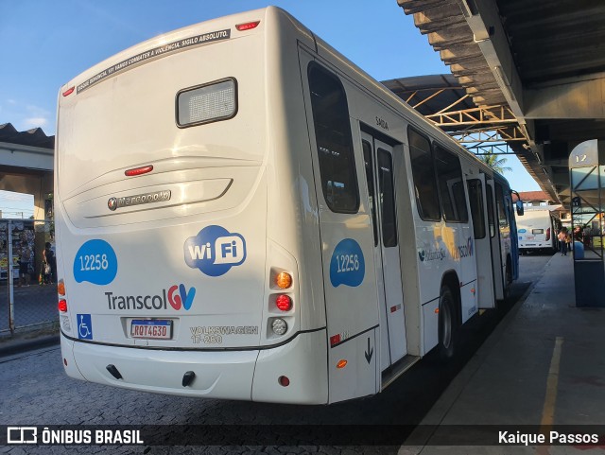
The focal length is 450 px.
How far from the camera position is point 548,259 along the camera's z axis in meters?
24.7

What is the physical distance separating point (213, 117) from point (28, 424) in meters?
3.56

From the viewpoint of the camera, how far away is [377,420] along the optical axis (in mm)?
4387

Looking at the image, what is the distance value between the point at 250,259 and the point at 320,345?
76 cm

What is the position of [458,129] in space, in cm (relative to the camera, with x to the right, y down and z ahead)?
(716, -450, 2064)

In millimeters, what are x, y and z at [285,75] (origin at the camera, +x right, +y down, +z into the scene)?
(-115, -1058, 3135)

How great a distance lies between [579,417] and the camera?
407cm

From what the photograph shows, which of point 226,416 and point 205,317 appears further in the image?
point 226,416

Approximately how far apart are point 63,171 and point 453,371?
5140 millimetres

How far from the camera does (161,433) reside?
4.14 m

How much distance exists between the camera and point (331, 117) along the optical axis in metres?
3.55

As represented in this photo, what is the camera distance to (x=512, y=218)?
1203 centimetres

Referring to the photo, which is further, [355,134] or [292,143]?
[355,134]

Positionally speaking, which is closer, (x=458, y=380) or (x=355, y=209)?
(x=355, y=209)

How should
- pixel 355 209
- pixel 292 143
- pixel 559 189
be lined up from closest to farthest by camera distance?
pixel 292 143
pixel 355 209
pixel 559 189

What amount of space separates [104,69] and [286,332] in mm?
2841

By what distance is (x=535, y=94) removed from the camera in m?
11.2

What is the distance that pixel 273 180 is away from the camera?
3.07 meters

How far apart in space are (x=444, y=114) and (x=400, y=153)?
50.0ft

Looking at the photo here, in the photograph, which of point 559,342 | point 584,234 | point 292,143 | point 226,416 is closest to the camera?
point 292,143

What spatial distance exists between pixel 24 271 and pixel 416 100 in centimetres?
1664

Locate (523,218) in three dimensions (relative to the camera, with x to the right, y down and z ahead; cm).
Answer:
(1412, -54, 2886)

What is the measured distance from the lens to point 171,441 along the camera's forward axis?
398cm
